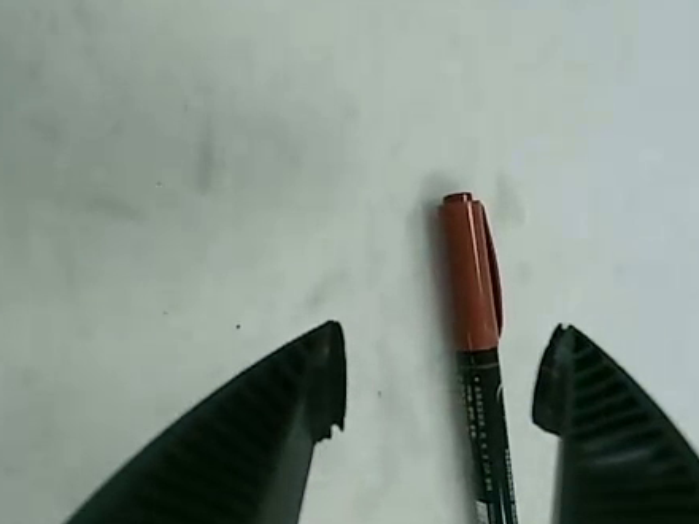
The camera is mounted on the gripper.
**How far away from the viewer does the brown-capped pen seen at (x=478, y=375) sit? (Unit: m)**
Approx. 0.195 meters

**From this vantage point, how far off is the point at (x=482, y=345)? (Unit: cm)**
Approx. 19.4 centimeters

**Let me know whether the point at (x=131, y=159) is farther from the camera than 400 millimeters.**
No

